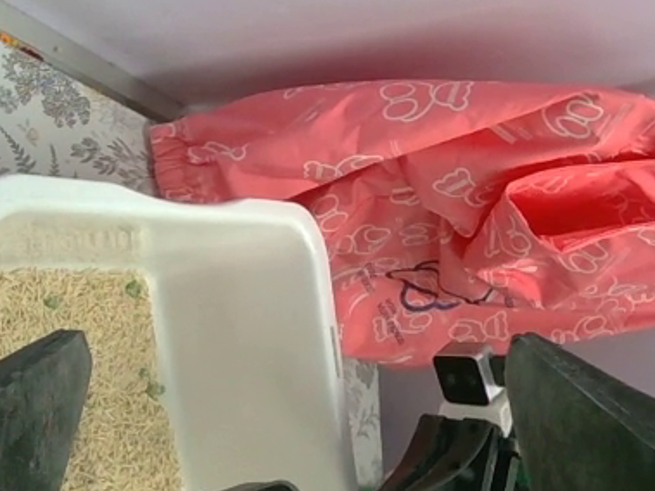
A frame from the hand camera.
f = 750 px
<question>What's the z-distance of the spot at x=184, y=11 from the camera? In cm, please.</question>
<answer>53.8</answer>
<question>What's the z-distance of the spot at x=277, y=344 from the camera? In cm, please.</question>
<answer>54.4</answer>
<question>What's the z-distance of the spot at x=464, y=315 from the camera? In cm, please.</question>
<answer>83.0</answer>
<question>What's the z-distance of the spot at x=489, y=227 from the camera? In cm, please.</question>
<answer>60.6</answer>
